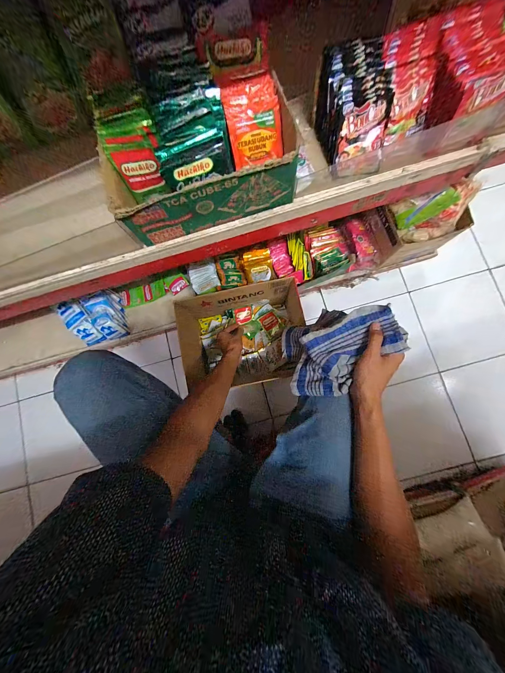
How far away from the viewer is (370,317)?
0.401 meters

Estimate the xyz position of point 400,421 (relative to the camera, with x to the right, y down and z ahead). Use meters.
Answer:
(0.519, 0.298, 0.808)

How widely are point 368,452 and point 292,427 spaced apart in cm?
13.6

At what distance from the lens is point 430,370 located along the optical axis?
810 mm

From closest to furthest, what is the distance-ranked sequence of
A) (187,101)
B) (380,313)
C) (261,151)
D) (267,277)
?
(187,101), (261,151), (380,313), (267,277)

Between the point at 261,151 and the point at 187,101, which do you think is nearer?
the point at 187,101

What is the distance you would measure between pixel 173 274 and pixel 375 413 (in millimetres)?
700

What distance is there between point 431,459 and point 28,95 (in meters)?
1.289

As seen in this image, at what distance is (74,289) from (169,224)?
0.724ft

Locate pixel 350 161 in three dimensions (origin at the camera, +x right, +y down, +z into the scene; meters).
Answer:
(0.152, -0.271, 0.356)

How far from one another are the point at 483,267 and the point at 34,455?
1.858 metres

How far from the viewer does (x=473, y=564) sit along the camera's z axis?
55.8 centimetres

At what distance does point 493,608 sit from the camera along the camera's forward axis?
1.650 ft

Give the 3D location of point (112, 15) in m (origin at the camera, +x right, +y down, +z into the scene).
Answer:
(-0.209, -0.478, 0.343)

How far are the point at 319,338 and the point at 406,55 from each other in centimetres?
40.6

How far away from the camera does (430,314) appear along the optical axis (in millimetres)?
914

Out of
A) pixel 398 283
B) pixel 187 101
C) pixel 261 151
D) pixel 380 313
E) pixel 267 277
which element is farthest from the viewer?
pixel 398 283

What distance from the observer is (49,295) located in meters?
0.405

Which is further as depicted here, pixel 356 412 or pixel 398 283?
pixel 398 283

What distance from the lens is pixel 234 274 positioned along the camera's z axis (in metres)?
0.722

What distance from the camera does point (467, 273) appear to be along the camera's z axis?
2.728 feet

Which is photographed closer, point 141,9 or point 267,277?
point 141,9

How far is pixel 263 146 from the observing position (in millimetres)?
333
